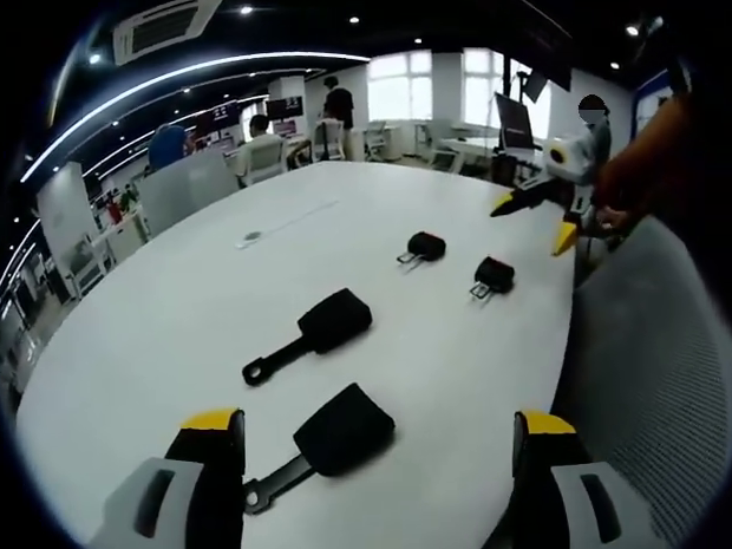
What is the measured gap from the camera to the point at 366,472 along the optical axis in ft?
0.504

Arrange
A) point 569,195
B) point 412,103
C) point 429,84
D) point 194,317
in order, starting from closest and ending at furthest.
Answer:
point 569,195 < point 194,317 < point 429,84 < point 412,103

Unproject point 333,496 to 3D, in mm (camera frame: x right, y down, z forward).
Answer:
(-28, 173, 138)

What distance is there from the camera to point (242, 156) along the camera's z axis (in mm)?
2119

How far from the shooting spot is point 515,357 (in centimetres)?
22.4

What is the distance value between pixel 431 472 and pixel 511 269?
0.896 feet

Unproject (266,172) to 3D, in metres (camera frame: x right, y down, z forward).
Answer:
(-1.053, -1.081, 2.336)

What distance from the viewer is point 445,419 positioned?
0.185m

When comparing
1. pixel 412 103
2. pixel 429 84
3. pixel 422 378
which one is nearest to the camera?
pixel 422 378

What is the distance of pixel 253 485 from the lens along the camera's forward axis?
14.0 cm

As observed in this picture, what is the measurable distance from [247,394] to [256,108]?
6.698 metres

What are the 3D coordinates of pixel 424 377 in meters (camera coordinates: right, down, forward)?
(0.057, 0.100, 0.224)

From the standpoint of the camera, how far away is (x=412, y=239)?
1.283 feet

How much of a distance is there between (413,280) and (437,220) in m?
0.214

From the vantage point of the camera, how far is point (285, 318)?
0.308 metres

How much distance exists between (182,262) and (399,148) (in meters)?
4.748

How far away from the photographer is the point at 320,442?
0.157m

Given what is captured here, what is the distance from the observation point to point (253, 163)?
218.9cm

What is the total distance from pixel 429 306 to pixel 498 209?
171 millimetres

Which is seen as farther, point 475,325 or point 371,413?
point 475,325

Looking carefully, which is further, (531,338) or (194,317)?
(194,317)

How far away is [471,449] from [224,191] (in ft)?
4.141
